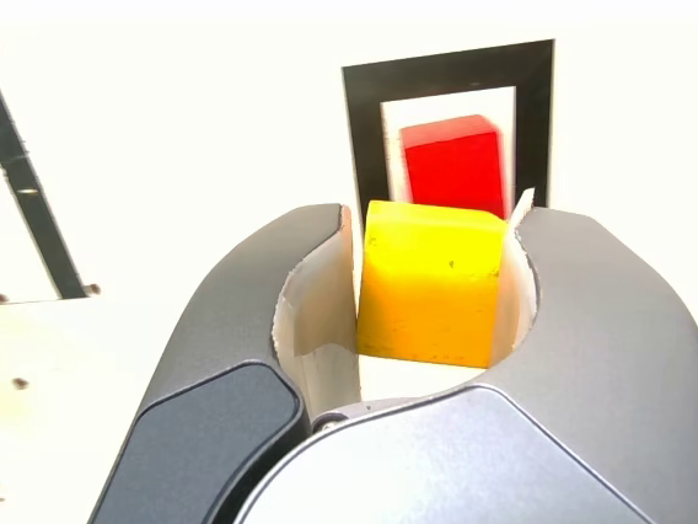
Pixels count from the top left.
Question: Tell me the distance between pixel (x=229, y=319) and pixel (x=584, y=15). Measure in m.
Answer: 0.212 m.

Question: Tell me the distance between pixel (x=14, y=466) and pixel (x=395, y=96). Measure in m.
Answer: 0.384 m.

Question: Tell me the distance between pixel (x=447, y=332) and pixel (x=236, y=317). Measure in m.
Answer: 0.052 m.

Question: Distance from camera to pixel (x=14, y=466): does it exceed 0.86 m? Yes or no?
Answer: No.

Question: Give me the depth of pixel (x=584, y=15). Measure in m.
Answer: 0.208 m.

Question: How far is pixel (x=395, y=96) from where the picture was taken (m)?
Answer: 0.227 m.

Question: Depth reading at pixel (x=447, y=332) (m)?
Answer: 0.111 m.

Question: Is pixel (x=128, y=474) or is pixel (x=229, y=319) the farther one from the camera?
Answer: Pixel (x=229, y=319).

